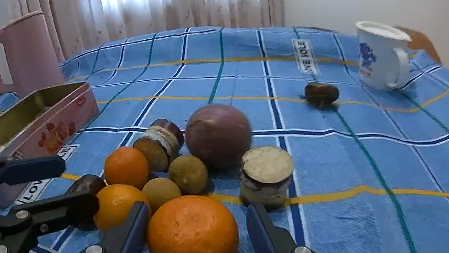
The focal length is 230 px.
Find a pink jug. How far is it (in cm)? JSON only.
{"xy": [35, 68], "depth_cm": 42.9}
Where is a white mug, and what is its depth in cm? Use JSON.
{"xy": [383, 61], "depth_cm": 23.9}
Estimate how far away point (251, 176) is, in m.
0.131
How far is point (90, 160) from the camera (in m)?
0.210
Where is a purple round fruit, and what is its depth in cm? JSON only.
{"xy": [217, 130], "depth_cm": 15.4}
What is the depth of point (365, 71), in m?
0.279
